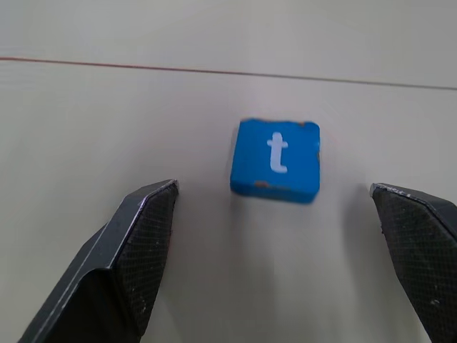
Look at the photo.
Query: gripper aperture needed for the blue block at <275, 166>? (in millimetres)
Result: I'd put it at 31 millimetres.
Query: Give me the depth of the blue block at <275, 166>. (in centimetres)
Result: That's 10.0 centimetres.
